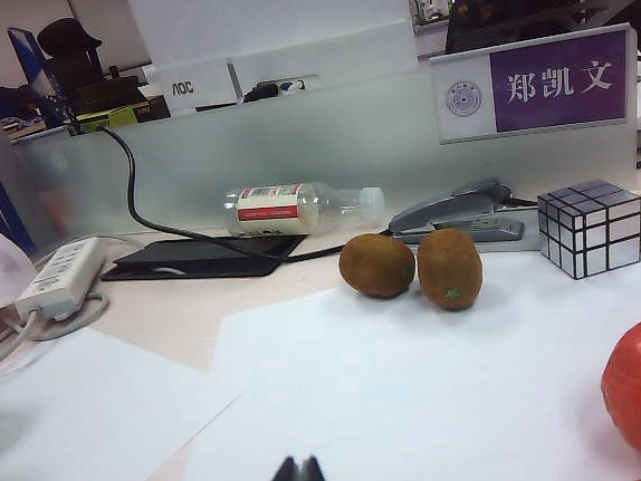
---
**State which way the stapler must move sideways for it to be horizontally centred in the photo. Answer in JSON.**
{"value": "left"}

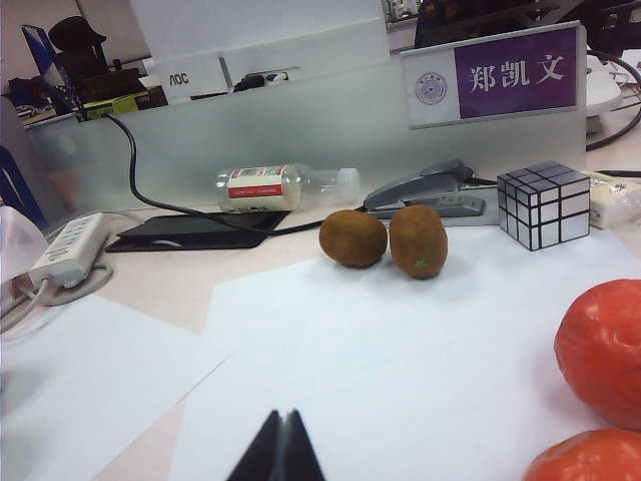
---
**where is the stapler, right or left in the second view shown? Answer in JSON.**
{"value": "right"}

